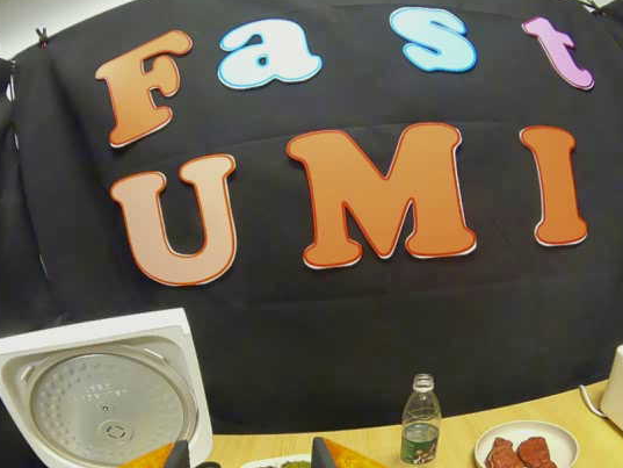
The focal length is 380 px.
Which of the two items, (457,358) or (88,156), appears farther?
(88,156)

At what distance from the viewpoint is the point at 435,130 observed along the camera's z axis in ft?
2.41

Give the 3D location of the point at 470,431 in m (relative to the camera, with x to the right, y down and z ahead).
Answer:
(0.352, 0.429, 0.613)

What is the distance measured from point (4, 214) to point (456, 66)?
1.21 meters

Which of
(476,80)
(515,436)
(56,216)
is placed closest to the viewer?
(515,436)

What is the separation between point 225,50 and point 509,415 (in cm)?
116.2

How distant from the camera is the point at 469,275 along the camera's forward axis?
28.56 inches

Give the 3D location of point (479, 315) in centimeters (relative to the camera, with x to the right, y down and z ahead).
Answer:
(36.5, 17.6, 71.8)

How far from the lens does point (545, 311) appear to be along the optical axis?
67.5 centimetres

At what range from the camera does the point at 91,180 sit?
2.963 feet

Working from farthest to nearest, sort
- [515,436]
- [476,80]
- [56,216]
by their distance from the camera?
[56,216], [476,80], [515,436]

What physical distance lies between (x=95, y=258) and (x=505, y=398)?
1131 millimetres

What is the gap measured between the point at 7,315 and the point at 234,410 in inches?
25.82

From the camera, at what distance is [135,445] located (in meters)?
0.35

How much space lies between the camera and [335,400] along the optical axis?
2.537 ft

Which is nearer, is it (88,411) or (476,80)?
(88,411)

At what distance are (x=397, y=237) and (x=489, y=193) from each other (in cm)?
23.0

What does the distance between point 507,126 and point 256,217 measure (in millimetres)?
611

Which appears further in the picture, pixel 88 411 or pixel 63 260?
pixel 63 260

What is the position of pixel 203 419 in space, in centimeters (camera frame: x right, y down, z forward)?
(-12.4, 25.1, 37.8)

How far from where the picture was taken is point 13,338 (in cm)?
29.4

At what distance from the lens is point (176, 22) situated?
2.782 feet

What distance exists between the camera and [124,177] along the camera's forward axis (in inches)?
34.45
